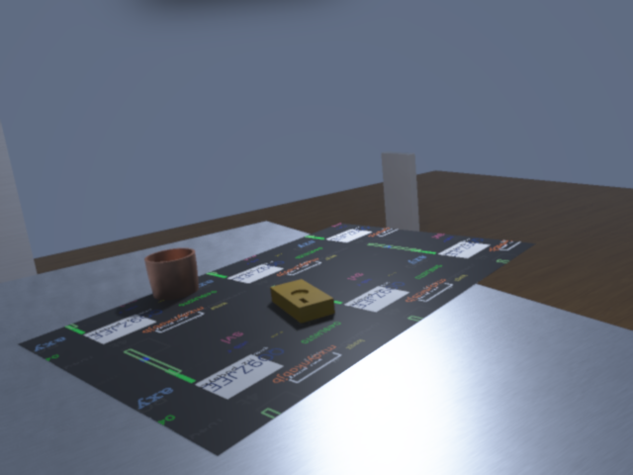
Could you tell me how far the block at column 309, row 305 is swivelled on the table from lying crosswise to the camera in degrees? 64°
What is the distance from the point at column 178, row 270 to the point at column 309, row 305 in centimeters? 23 centimetres
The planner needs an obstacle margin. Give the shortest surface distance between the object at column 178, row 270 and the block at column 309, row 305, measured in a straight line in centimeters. 14 centimetres
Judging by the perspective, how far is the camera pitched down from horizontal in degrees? 15°
